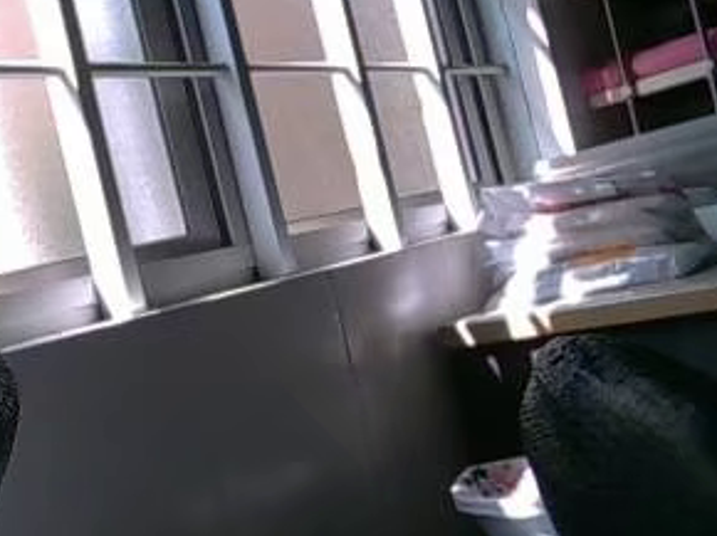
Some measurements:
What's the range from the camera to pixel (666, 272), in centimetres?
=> 96.3 cm.
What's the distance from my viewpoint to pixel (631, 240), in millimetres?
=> 1002 mm.
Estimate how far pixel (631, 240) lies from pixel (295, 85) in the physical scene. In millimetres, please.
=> 374 mm.
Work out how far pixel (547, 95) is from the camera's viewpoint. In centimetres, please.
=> 145.6 cm.
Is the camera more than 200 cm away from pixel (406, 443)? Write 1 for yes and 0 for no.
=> 0
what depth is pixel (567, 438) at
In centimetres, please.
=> 9.6 cm.
